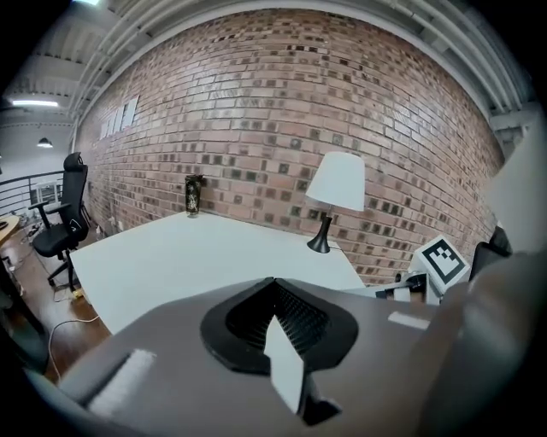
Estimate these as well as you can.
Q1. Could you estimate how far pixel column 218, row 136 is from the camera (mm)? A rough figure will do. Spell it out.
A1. five hundred seventy-three millimetres

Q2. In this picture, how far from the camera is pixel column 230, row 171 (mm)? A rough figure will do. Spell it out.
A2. six hundred seven millimetres

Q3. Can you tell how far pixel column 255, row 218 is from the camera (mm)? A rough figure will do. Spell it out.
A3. six hundred forty-two millimetres

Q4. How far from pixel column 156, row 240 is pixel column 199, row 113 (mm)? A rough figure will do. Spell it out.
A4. six hundred ninety-seven millimetres

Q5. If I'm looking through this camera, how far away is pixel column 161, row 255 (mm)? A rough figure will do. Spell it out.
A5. two hundred seventy-six millimetres

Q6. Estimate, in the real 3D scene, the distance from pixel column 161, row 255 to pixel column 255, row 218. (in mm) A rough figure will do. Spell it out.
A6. four hundred thirty-six millimetres

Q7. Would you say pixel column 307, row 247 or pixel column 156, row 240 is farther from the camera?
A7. pixel column 307, row 247

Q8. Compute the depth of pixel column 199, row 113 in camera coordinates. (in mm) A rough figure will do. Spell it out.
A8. five hundred fifty-four millimetres

